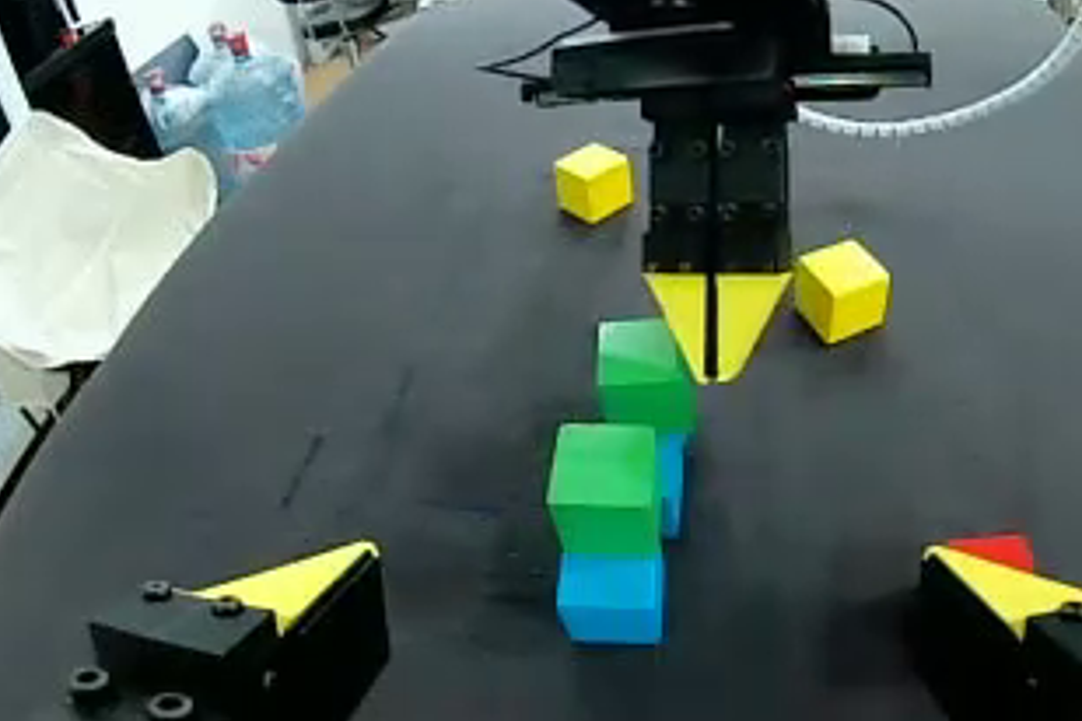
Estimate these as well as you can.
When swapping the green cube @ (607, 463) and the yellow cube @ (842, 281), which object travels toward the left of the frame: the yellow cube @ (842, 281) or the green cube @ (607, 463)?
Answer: The yellow cube.
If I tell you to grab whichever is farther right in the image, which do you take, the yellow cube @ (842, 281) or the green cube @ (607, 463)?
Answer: The yellow cube.
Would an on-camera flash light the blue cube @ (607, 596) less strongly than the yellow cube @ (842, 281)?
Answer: No.
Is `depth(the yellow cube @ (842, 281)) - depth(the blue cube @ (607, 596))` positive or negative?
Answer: Positive.
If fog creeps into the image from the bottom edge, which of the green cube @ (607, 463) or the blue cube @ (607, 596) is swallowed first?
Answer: The blue cube.
